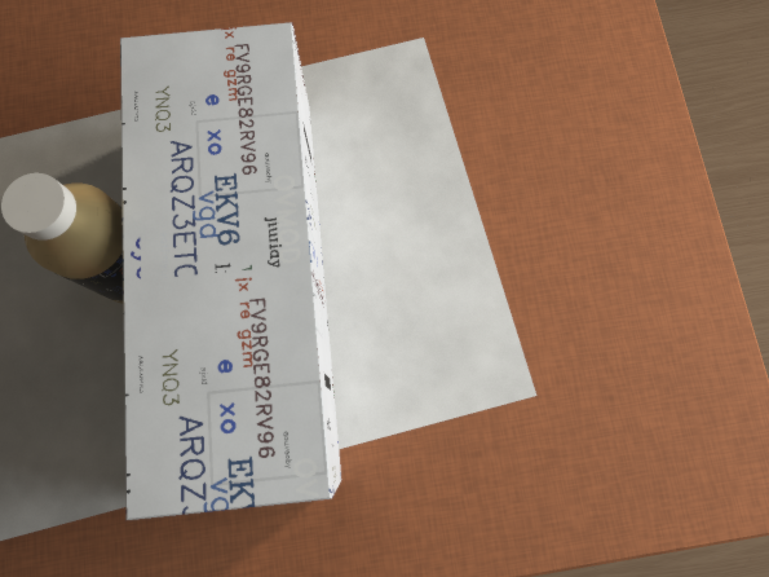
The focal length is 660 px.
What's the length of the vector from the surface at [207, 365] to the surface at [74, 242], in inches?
About 3.7 in.

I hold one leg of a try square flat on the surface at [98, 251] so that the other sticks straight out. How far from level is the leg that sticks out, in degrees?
About 23°.

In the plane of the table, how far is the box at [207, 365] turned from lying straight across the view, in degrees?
About 84°.

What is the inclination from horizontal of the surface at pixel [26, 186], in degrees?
About 0°.

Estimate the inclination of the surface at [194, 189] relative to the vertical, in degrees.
About 90°.

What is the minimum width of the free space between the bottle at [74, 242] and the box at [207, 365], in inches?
About 0.2 in.

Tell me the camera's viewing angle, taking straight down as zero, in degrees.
About 11°.

